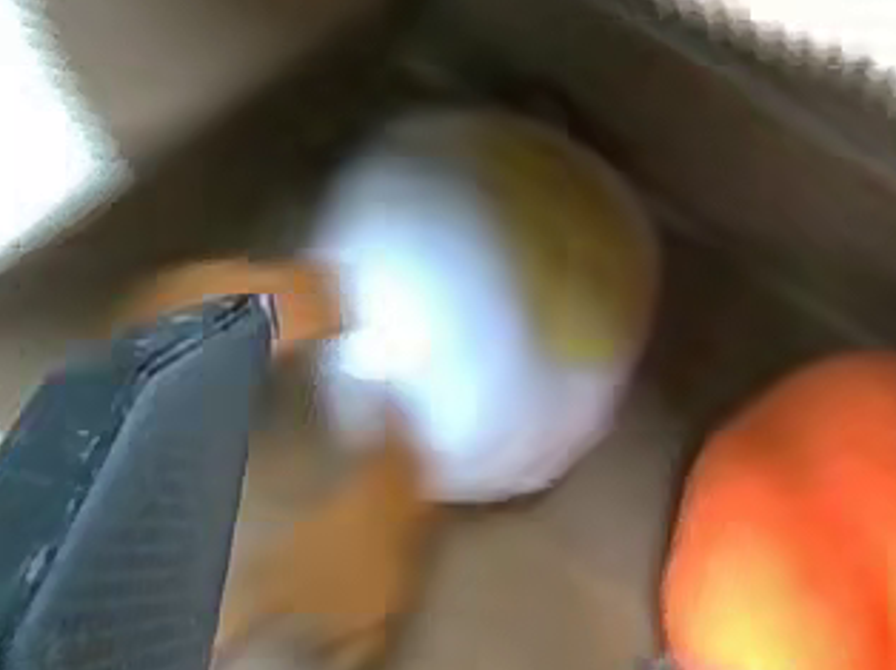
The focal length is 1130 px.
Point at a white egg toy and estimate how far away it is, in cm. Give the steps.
Pixel: (489, 246)
Edges: (314, 233), (629, 375)
Apparent size = √((629 - 314)² + (375 - 233)²) = 346 px
Real size ≈ 5.7 cm
Distance from the camera = focal length · real size / apparent size = 1130 · 5.7 / 346 = 18.6 cm
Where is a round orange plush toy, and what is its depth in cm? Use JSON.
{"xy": [874, 557], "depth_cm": 15.5}
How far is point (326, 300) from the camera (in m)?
0.17
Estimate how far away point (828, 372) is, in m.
0.18
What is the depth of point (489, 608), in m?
0.18
